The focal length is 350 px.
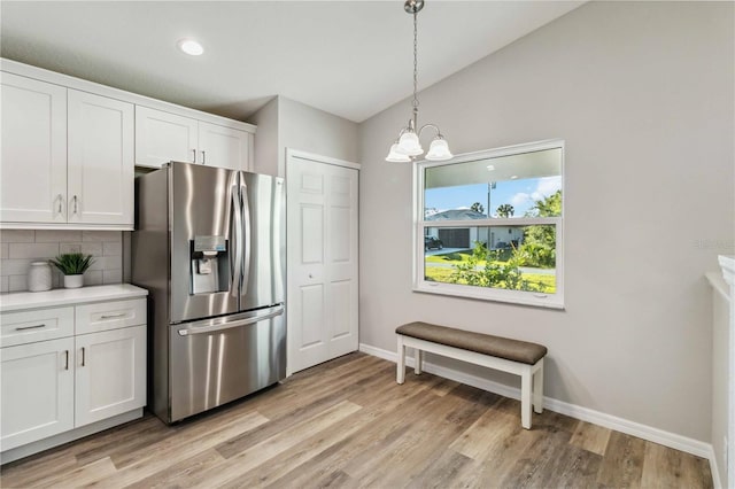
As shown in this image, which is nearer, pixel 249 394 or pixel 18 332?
pixel 18 332

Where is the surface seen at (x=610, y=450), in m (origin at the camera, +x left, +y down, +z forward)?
(-1.53, 1.30, 2.20)

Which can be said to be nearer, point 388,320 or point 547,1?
point 547,1

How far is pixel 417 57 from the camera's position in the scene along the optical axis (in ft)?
9.63

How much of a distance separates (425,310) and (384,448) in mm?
1478

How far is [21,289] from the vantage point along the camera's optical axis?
249 cm

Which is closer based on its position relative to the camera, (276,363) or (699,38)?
(699,38)

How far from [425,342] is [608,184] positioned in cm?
183

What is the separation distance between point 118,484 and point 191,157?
2.33 metres

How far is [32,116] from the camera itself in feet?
7.43

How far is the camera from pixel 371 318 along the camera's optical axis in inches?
155

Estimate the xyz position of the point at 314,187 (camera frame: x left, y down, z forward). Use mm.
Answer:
(540, -575, 3531)

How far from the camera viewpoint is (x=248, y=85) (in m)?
3.01

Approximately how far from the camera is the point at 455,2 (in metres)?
2.39

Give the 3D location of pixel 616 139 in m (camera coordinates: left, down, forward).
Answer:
(-1.72, -0.73, 2.42)

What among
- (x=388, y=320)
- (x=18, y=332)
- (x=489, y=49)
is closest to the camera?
(x=18, y=332)

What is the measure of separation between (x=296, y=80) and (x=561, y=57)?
2.12 m

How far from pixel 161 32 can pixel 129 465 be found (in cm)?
269

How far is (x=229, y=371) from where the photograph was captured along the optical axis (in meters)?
2.66

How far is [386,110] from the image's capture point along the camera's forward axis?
12.2 feet

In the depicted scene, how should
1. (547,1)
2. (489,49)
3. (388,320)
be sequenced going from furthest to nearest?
(388,320) → (489,49) → (547,1)

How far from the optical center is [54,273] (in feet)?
8.67

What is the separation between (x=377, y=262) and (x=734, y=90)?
9.65ft
